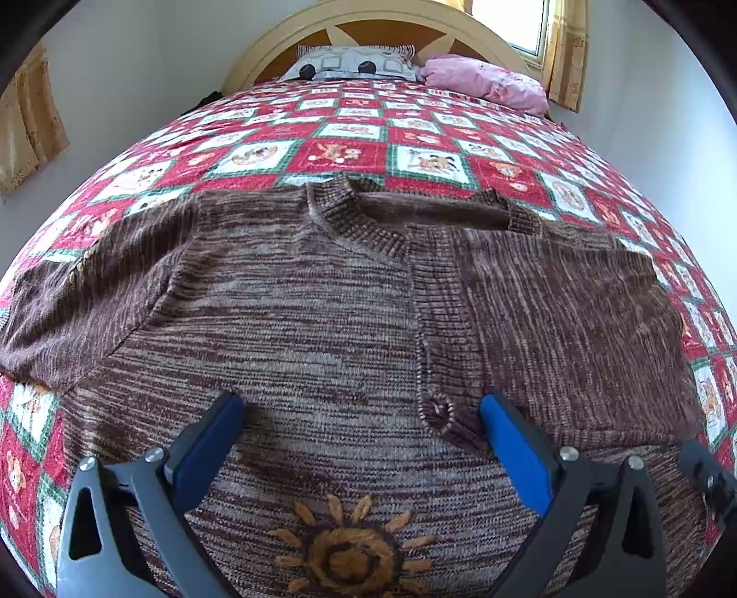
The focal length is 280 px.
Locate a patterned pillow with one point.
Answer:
(354, 61)

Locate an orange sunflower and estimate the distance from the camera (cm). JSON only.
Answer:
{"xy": [345, 555], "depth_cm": 6.9}

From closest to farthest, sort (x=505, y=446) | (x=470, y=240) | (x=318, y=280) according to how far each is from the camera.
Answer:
(x=505, y=446)
(x=318, y=280)
(x=470, y=240)

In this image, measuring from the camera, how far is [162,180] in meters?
0.252

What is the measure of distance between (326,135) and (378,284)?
0.838 feet

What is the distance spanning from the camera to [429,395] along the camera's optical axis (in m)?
0.108

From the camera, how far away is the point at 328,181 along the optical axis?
0.195 m

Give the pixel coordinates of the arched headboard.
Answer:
[382, 18]

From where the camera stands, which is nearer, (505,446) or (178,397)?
(505,446)

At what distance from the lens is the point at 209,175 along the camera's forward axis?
9.26 inches

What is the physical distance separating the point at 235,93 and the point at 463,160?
106.7 cm

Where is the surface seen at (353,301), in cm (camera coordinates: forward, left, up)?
(13.8, 0.3, 0.6)

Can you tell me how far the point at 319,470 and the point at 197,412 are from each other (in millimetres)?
56

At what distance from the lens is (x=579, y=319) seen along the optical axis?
123 mm

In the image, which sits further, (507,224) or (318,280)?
(507,224)

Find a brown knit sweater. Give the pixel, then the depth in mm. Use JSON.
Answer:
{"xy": [300, 300], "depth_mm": 137}

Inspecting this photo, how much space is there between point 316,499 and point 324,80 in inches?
48.63

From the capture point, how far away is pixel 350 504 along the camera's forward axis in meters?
0.081

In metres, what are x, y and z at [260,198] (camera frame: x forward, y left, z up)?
(0.176, 0.069, 0.080)

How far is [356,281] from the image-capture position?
0.481 ft

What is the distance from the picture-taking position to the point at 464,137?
1.145 ft
